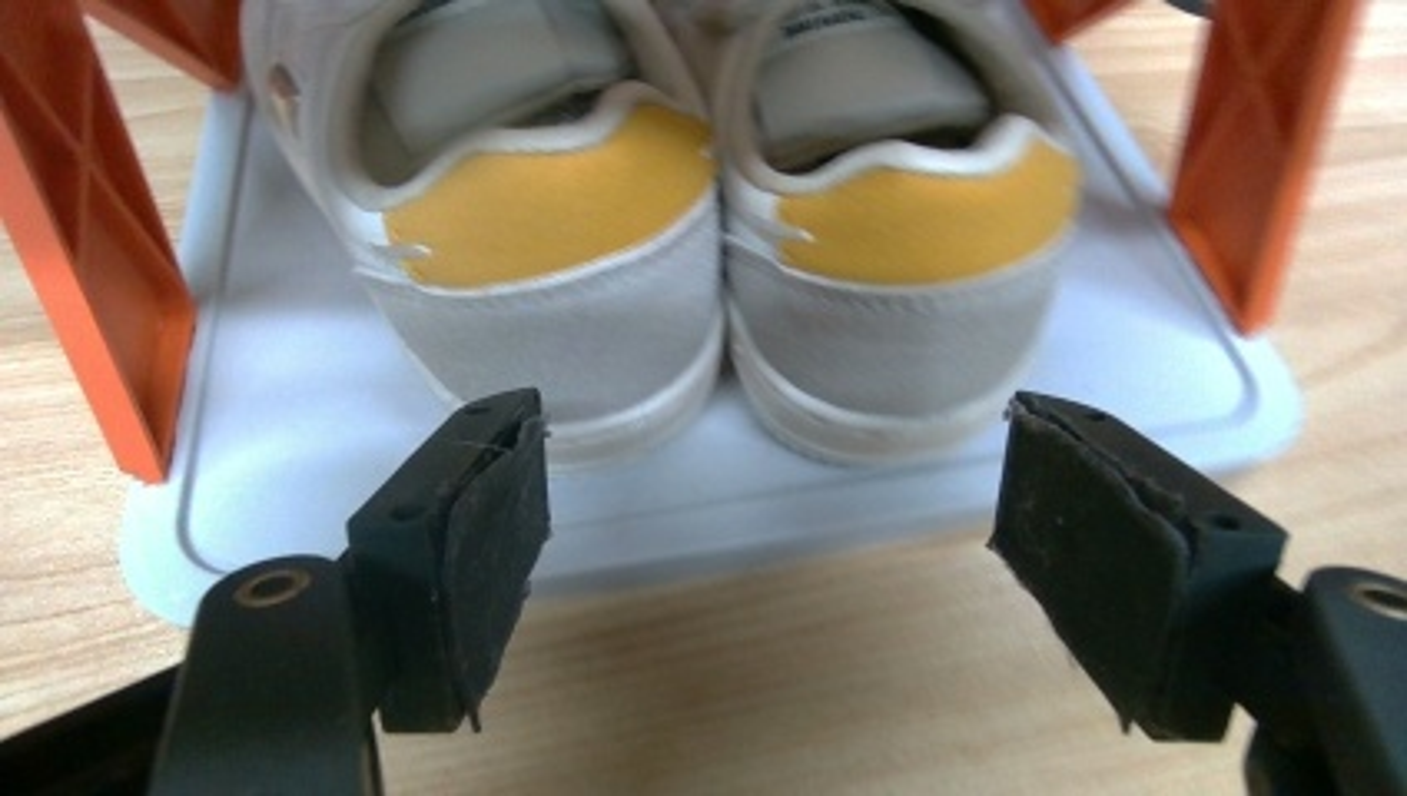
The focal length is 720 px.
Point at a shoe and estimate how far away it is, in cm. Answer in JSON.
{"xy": [462, 190], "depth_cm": 9.0}
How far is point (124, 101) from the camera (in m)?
0.19
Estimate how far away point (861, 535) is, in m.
0.14
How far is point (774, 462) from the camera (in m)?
0.14
